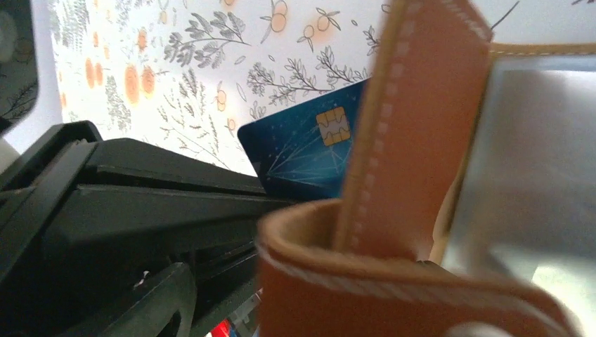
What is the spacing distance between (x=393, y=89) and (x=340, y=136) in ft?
0.091

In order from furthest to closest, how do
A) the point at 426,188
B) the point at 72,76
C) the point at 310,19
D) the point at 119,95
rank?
the point at 72,76
the point at 119,95
the point at 310,19
the point at 426,188

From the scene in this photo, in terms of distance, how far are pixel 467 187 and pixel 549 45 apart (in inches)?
1.84

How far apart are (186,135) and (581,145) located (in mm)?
230

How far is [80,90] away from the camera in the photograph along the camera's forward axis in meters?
0.437

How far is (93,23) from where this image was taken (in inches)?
13.84

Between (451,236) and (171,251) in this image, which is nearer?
(171,251)

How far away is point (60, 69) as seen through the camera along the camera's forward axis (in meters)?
0.498

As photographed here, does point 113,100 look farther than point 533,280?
Yes

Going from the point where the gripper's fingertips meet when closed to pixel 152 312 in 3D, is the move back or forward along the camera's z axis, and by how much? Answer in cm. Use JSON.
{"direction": "back", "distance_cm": 2.2}

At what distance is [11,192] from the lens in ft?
0.265

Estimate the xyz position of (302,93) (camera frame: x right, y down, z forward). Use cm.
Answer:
(0.2, -3.9, 15.2)

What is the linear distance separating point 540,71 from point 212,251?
0.396 feet

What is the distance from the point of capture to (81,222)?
2.82 inches

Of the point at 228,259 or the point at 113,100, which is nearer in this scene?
the point at 228,259

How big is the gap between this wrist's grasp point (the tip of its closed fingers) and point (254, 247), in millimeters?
28

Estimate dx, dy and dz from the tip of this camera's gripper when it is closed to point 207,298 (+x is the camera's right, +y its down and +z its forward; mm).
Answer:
(-34, 10, 8)

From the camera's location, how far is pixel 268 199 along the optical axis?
0.097 m

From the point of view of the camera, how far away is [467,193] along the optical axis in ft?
0.330

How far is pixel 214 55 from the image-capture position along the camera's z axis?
198mm

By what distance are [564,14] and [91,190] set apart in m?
0.138

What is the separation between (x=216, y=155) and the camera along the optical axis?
215 mm

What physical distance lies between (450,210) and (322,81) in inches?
3.16

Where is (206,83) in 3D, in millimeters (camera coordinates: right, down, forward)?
(-65, -61, 209)

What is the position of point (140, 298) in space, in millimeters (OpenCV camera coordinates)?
(-37, 29, 69)

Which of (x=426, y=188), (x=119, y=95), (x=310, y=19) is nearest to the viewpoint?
(x=426, y=188)

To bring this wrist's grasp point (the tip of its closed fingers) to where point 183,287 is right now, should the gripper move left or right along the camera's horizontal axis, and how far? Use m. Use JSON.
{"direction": "left", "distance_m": 0.037}
